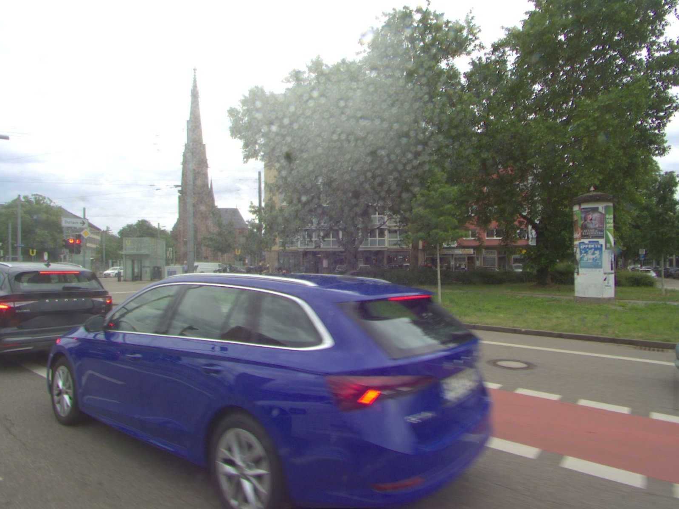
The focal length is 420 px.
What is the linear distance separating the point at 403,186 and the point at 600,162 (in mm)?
16669

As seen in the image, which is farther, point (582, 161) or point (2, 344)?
point (582, 161)

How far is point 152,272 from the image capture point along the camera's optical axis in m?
42.1

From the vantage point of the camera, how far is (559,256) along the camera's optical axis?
84.4 ft

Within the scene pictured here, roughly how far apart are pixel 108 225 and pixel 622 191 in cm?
5353

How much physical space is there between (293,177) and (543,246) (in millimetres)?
24243

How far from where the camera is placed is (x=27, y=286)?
6.13 meters

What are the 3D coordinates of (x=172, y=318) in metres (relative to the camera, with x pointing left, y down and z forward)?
(1.26, 0.46, 3.13)

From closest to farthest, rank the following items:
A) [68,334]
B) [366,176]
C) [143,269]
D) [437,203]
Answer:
[68,334] → [437,203] → [366,176] → [143,269]

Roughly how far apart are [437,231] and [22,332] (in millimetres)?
11973

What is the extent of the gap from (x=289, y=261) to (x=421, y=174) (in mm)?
29667

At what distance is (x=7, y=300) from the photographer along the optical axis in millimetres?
5965

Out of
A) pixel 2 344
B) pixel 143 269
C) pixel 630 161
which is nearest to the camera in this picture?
pixel 2 344

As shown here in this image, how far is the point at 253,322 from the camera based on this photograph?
12.8 feet

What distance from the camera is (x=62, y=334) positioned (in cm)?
419

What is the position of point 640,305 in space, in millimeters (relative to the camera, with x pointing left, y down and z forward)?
(-11525, 1884, 16021)

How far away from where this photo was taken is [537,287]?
2733cm

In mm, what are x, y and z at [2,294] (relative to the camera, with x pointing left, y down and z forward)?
(4833, 549, 5938)

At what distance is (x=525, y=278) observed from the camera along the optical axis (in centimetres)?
3104

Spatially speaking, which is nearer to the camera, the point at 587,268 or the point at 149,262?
the point at 587,268

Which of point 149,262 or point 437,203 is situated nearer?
point 437,203

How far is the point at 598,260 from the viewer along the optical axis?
634 inches

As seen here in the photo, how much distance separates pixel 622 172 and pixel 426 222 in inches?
606
